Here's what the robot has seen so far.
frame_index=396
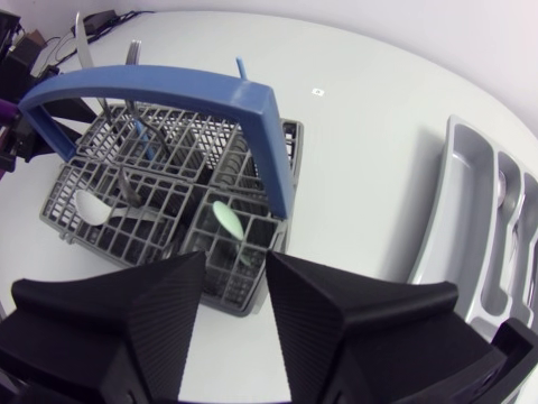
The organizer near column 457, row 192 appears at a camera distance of 28.6 centimeters.
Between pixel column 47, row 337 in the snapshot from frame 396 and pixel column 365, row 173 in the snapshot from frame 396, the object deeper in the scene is pixel column 365, row 173 in the snapshot from frame 396.
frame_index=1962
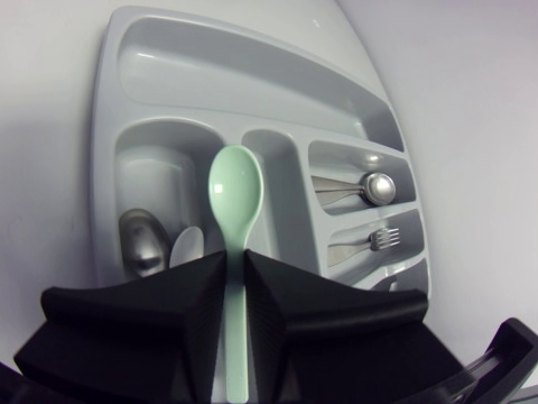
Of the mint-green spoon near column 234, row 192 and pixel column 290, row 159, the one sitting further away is pixel column 290, row 159.
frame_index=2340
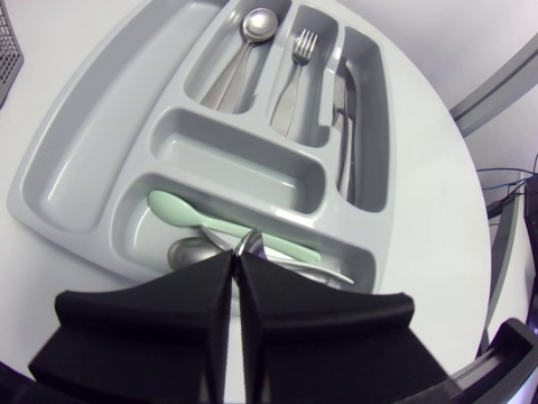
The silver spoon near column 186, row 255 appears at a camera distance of 16.5 centimeters.
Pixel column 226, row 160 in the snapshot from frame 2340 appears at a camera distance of 19.5 centimeters.
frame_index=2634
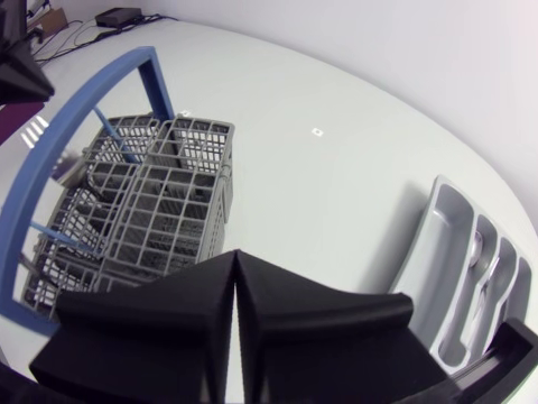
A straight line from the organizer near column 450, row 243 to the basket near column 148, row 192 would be 40.5 centimeters long.
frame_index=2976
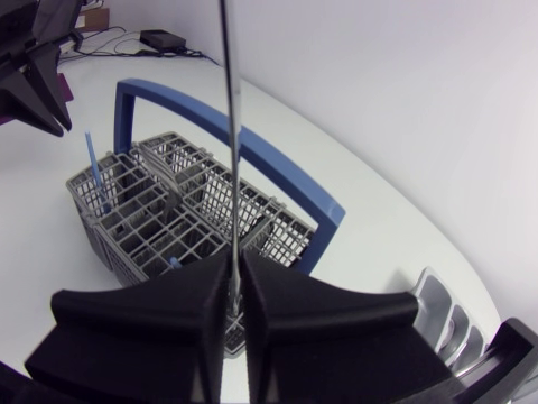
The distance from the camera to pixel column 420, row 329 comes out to 33.8 centimeters.
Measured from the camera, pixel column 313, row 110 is 71.2 centimeters away.
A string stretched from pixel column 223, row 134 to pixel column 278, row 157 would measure 3.5 centimeters.
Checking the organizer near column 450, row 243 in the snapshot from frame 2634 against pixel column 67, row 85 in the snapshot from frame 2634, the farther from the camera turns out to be pixel column 67, row 85 in the snapshot from frame 2634.
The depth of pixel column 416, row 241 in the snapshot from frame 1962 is 30.1 centimeters.
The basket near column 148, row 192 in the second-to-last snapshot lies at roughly 19.3 centimeters from the camera.
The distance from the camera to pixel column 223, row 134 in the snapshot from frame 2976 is 14.3 centimeters.
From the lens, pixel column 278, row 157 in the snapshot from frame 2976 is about 14.2 centimeters away.
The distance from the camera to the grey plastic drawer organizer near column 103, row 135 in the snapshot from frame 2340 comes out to 17.7 centimeters.
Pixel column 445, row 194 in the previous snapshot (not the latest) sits 32.2 centimeters from the camera.
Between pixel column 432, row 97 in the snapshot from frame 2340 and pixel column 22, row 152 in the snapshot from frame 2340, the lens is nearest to pixel column 22, row 152 in the snapshot from frame 2340.
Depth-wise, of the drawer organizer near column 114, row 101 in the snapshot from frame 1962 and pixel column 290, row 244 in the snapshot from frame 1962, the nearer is the drawer organizer near column 114, row 101 in the snapshot from frame 1962.
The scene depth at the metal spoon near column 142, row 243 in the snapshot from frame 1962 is 11.6 centimeters.
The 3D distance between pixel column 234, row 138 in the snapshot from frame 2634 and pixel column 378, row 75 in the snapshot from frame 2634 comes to 40.8 centimeters.
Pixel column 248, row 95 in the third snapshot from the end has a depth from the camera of 23.5 centimeters.
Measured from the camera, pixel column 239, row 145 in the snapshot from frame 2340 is 18.5 centimeters away.
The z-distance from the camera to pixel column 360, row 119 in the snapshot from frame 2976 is 63.1 centimeters.
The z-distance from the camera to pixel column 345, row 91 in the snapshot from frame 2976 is 62.2 centimeters.
